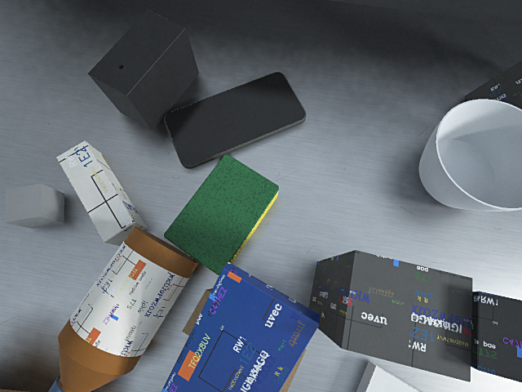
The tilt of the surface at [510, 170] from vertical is 18°.
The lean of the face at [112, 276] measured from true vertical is 67°.
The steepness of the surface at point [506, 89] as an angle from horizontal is 64°.
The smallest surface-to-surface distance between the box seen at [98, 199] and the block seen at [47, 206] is 0.022 m.
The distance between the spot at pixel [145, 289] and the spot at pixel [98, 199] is 0.111 m.
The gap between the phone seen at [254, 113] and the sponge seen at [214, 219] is 0.013 m.
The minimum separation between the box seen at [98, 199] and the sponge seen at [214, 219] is 0.030 m.
